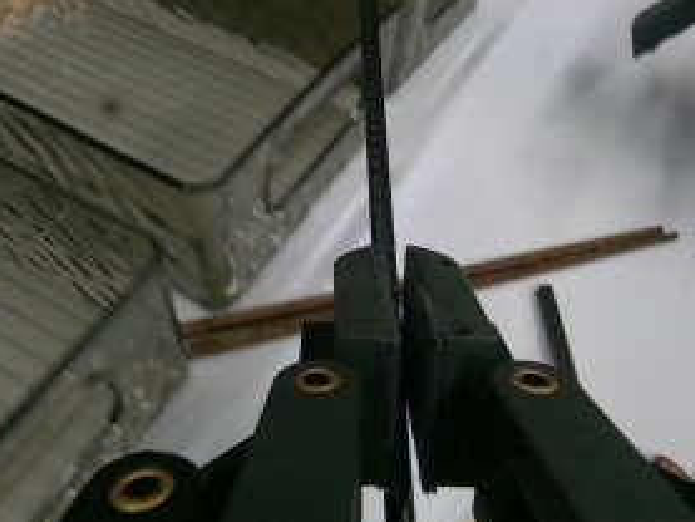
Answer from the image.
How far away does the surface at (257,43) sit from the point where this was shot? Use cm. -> 33 centimetres.
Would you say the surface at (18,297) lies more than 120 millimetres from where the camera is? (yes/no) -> Yes.
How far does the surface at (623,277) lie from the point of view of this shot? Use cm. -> 27 centimetres.
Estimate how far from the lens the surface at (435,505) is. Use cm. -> 20 centimetres.
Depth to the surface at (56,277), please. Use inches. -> 9 inches.
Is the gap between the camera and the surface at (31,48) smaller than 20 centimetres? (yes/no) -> No.
